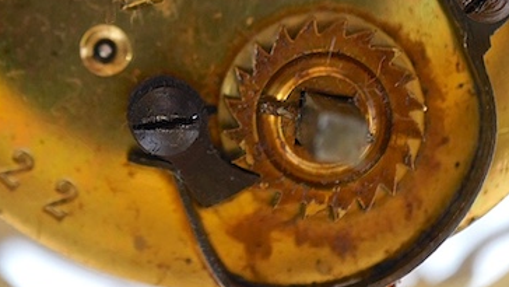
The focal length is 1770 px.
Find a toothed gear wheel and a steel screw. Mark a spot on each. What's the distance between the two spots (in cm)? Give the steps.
Toothed gear wheel: pixel (327, 114), depth ≈ 11.9 cm
Steel screw: pixel (165, 116), depth ≈ 12.5 cm
Gap across the image ≈ 1.1 cm
Depth gap = 12.5 − 11.9 = 0.6 cm
Total distance = √(gap across the image² + depth gap²) = √(1.1² + 0.6²) = 1.3 cm
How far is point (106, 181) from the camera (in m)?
0.133
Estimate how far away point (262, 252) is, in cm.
13.1
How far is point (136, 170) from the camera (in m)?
0.132
